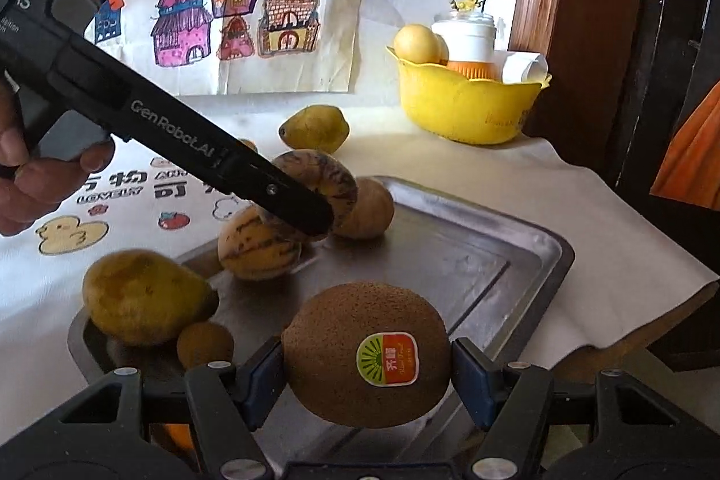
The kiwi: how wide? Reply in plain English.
roughly 50 mm
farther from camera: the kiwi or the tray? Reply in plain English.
It would be the tray.
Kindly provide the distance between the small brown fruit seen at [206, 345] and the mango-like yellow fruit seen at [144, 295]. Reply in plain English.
About 38 mm.
